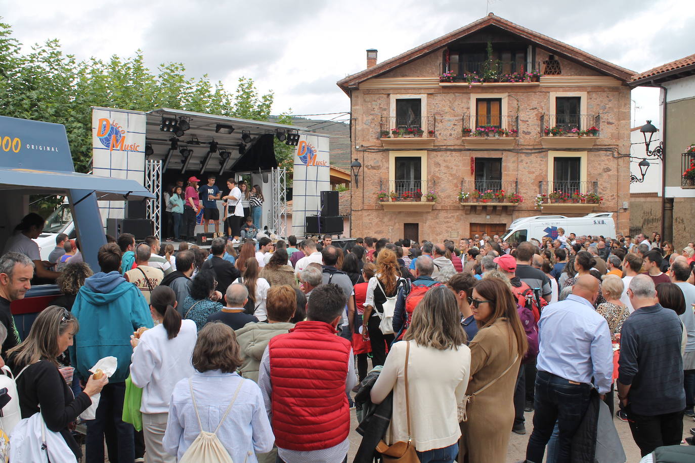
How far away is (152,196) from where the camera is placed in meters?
7.13

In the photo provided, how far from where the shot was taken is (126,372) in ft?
13.0

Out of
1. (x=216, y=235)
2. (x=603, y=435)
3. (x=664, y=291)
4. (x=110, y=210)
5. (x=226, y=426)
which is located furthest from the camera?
(x=216, y=235)

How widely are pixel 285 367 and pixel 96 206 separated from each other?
441cm

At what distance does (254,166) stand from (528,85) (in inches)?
514

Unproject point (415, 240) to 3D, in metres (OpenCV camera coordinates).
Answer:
(2.99, 0.40, 23.27)

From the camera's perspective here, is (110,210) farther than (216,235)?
No

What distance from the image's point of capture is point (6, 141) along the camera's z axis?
18.6 feet

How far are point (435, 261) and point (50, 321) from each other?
14.9ft

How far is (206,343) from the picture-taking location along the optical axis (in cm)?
260

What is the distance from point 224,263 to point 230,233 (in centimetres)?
912

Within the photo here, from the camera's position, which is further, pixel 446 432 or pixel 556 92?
pixel 556 92

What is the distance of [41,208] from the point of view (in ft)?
59.9

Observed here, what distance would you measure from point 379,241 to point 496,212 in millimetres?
15928

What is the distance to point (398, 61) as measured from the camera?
74.4 ft

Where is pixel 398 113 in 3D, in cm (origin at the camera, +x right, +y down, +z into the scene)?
(227, -522, 2331)

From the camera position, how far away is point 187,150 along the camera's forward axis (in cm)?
1577

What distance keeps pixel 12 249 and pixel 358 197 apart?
712 inches

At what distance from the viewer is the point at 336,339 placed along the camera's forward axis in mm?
2904

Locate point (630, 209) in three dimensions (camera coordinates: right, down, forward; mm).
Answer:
(13893, -1068, 25828)

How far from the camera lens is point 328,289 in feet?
10.1

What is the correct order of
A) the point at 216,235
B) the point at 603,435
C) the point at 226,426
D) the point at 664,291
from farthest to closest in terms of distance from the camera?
1. the point at 216,235
2. the point at 664,291
3. the point at 603,435
4. the point at 226,426
